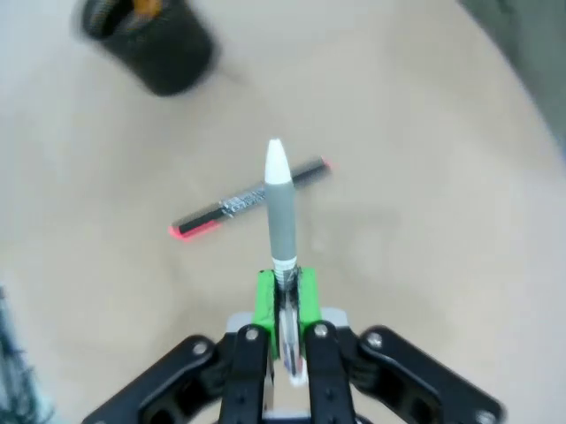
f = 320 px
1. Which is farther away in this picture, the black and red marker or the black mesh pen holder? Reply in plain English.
I think the black and red marker.
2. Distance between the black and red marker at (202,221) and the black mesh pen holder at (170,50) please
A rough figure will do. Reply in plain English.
My estimate is 13 cm.
